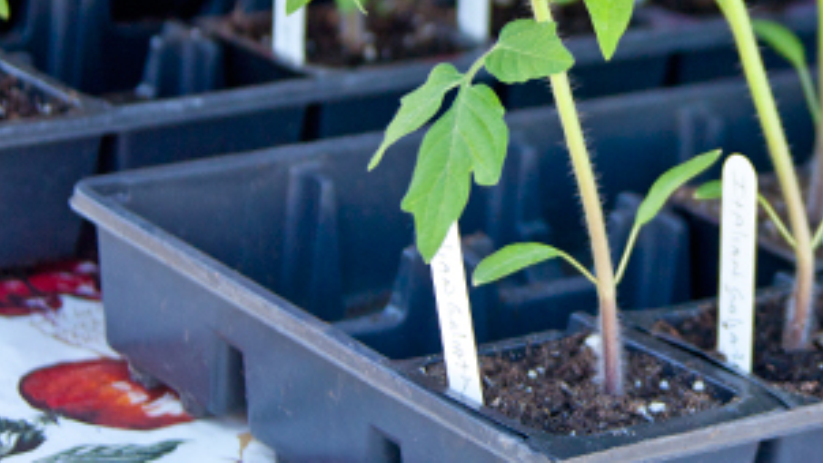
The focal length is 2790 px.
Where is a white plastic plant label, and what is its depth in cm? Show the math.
Position in the image: (737, 262)
Edges: (734, 366), (739, 156)
Span in the image = √((739 − 734)² + (366 − 156)²) = 210 px
Physical span ≈ 7.0 cm
Depth = focal length × physical span / span in the image = 2790 × 7.0 / 210 = 93.0 cm
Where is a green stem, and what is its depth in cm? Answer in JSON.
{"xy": [570, 134], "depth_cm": 90.0}
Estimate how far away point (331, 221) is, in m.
1.042
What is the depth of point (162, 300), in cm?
98.0
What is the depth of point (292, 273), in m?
1.048
